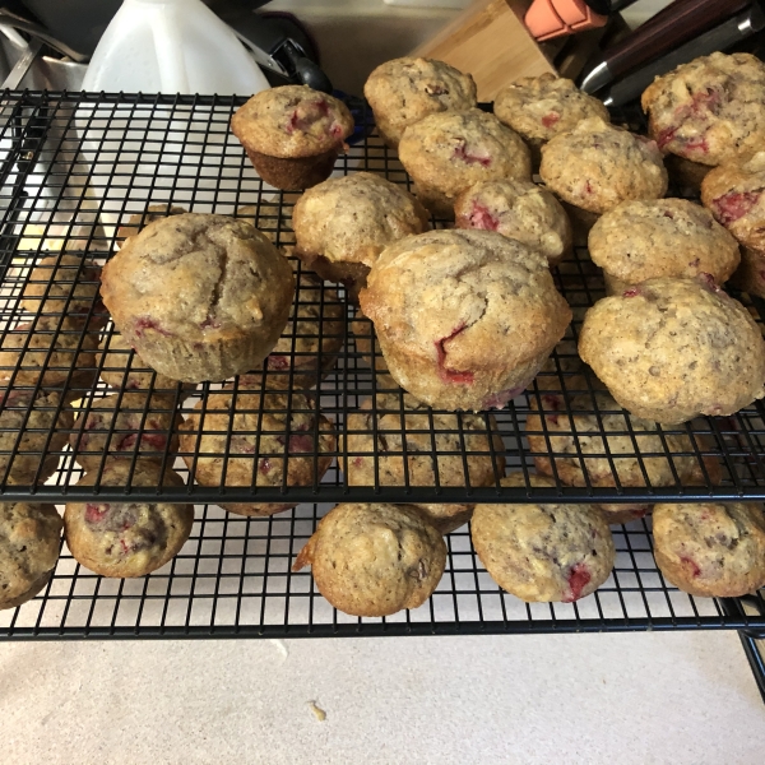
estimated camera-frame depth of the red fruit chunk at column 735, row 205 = 16.0 in
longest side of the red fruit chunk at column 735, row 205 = 0.8 in
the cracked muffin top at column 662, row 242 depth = 15.4 in
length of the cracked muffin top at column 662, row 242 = 2.4 in
